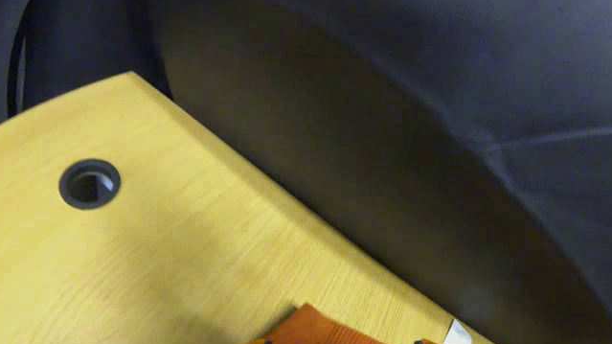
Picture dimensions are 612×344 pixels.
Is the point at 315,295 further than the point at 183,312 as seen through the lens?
Yes

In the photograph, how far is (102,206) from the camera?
0.214 metres

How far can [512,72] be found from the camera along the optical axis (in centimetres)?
14.0

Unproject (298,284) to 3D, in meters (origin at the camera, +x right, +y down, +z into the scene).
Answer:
(-0.009, 0.109, 0.248)

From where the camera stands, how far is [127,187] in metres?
0.239

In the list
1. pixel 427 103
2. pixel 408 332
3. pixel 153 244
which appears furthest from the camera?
pixel 408 332

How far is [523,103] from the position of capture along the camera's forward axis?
14.6 cm

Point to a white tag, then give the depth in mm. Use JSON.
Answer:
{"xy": [457, 336], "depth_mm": 272}

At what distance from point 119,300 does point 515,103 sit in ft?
0.976

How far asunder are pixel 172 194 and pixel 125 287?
10.4cm

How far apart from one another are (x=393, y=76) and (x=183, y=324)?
0.761ft

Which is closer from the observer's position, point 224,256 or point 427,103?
point 427,103

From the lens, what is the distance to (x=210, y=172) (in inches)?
11.54

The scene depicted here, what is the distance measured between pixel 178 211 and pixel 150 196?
30mm

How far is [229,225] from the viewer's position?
0.856 ft

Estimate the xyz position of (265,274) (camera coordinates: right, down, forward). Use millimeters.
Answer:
(-36, 95, 241)

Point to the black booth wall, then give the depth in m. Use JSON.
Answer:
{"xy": [462, 115], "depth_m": 0.168}

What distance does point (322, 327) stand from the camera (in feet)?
0.680

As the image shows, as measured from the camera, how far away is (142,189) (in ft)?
0.801

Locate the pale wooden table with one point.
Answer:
(59, 286)
